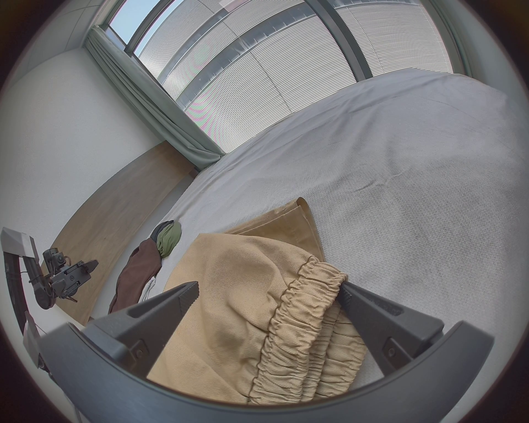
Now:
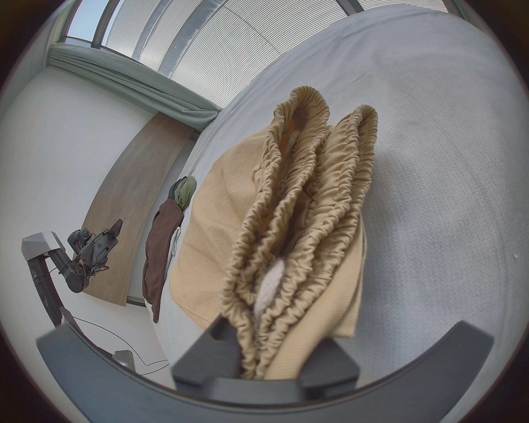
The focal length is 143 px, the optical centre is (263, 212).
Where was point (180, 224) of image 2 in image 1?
[155, 275]
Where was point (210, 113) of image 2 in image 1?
[213, 156]
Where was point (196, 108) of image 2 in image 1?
[201, 147]
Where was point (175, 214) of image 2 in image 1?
[153, 261]
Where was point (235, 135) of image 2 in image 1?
[228, 199]
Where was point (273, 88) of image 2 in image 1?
[275, 156]
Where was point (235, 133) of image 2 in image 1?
[229, 197]
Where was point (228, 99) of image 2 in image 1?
[233, 146]
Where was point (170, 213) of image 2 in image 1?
[149, 256]
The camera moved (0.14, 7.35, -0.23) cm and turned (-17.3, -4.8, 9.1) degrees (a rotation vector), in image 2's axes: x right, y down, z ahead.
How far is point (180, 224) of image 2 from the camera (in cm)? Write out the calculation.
Match in image 1: (155, 275)
Lens distortion: too large to triangulate
Depth by eye: about 40.1 cm
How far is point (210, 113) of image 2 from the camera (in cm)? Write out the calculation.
Match in image 1: (213, 156)
Lens distortion: too large to triangulate
Depth by eye: about 101.1 cm
